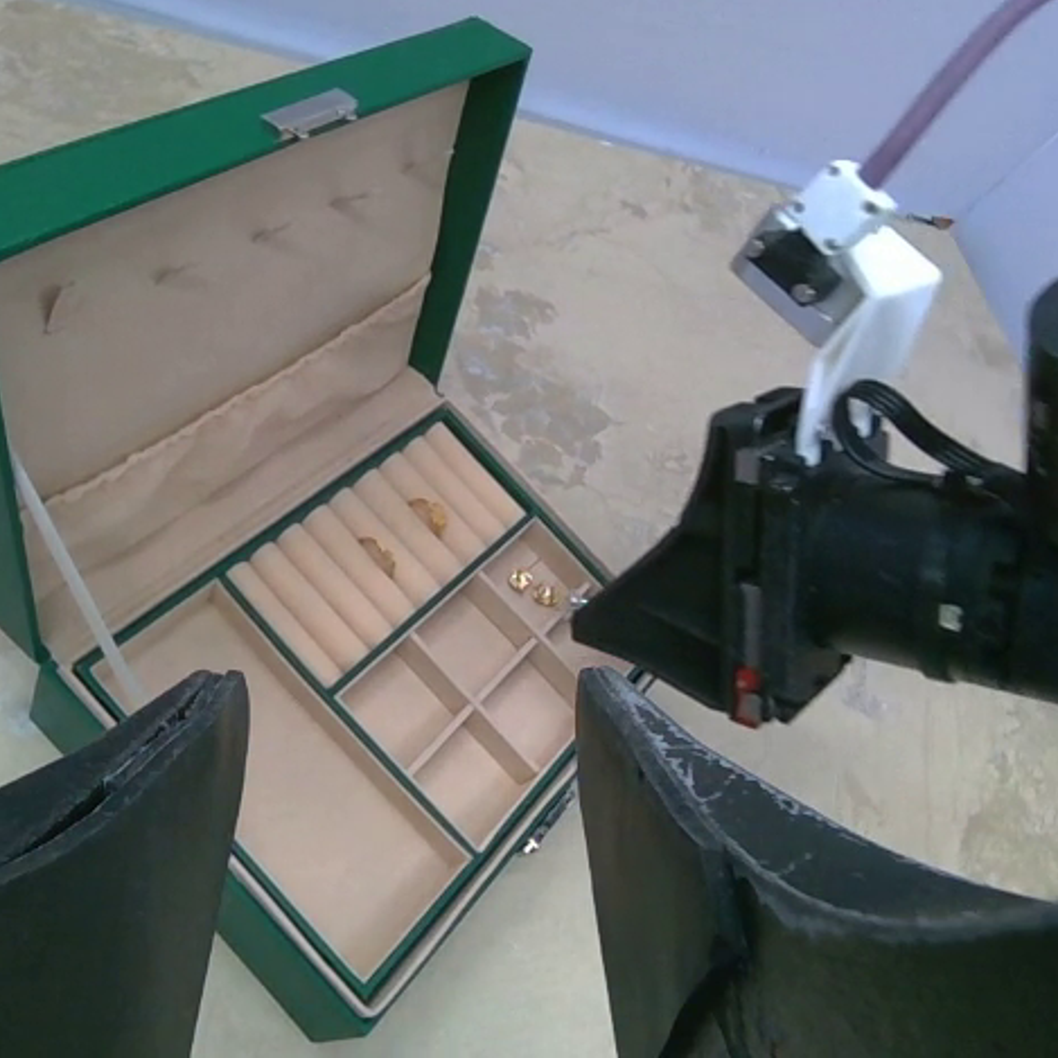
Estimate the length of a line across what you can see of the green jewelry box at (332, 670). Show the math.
True size: about 29.1 cm
Opposite edges: (205, 103), (405, 990)
Apparent size = sqrt((405 - 205)^2 + (990 - 103)^2) = 909 px
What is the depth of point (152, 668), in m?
0.37
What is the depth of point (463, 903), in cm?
35.8
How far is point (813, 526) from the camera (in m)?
0.28
